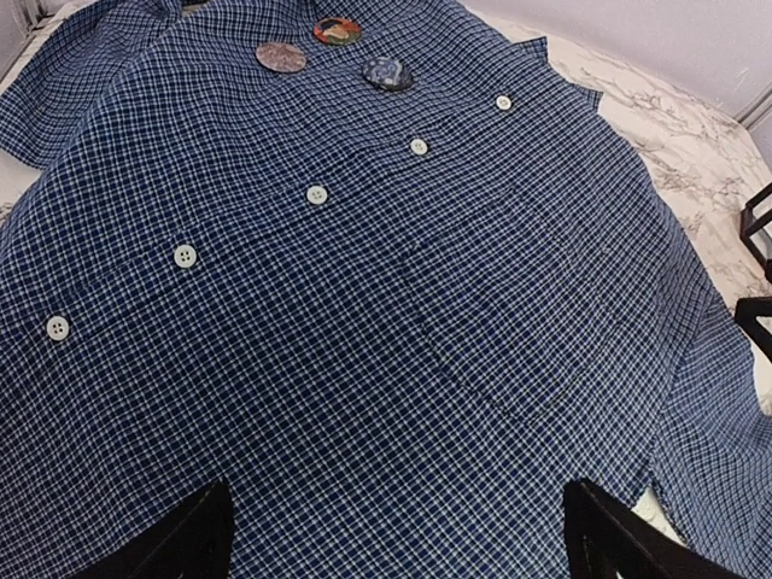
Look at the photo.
If the dark blue swirled pin started tipping sideways toward the white button at (57, 326), which side of the dark blue swirled pin, left or right as the camera sees it, would need a brace?
(A) left (B) right
A

A cursor meant for the white button at (57, 326) was placed on the dark blue swirled pin by mistake. Which direction, as seen in this photo, corrects it: left or right?
(A) right (B) left
B

Does the dark blue swirled pin fail to be nearer the lens than the white button at (57, 326)?
(A) yes (B) no
A

A list sorted from nearest to farthest from the camera puts the white button at (57, 326) before the dark blue swirled pin. Is that order correct or wrong?
(A) correct (B) wrong
A

